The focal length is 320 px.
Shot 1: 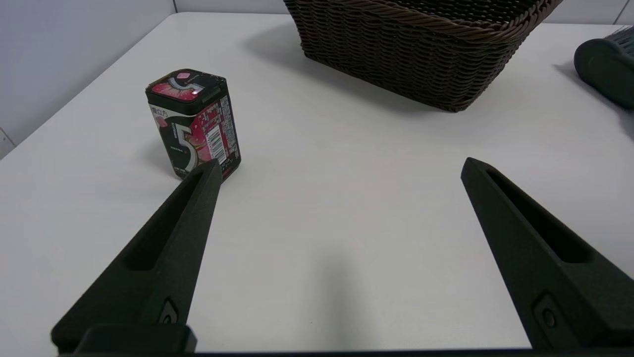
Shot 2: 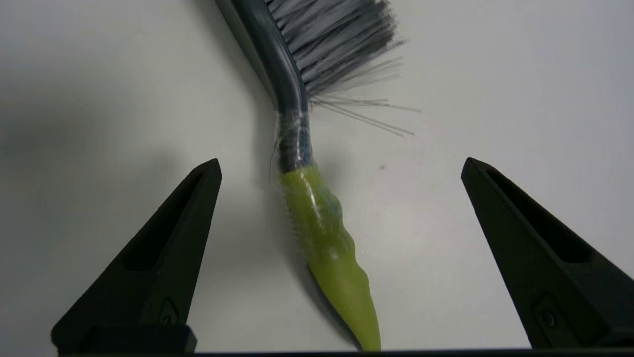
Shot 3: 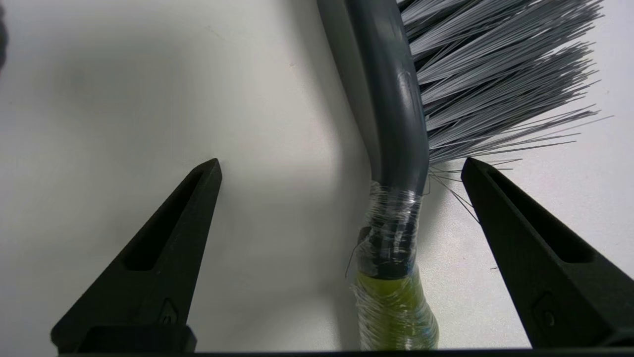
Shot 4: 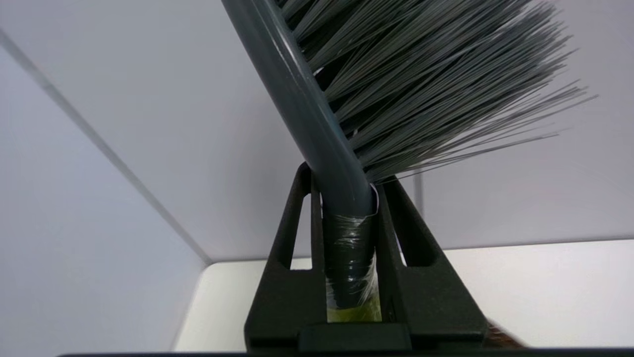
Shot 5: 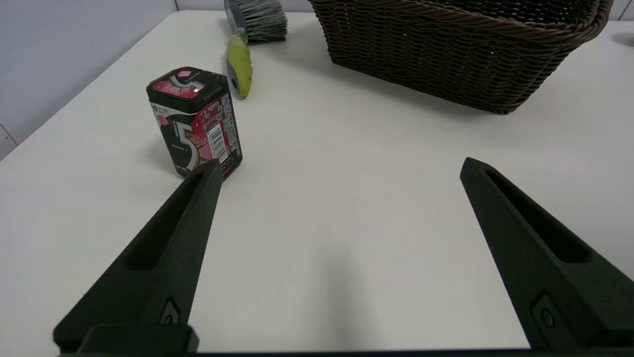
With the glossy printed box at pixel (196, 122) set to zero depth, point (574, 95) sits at 17 cm.
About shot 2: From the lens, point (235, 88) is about 18 cm away.
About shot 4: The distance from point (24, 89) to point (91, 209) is 17 cm.
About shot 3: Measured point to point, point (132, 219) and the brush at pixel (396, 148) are 11 cm apart.
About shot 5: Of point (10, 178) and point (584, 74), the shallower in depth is point (10, 178).
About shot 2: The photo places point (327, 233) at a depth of 16 cm.
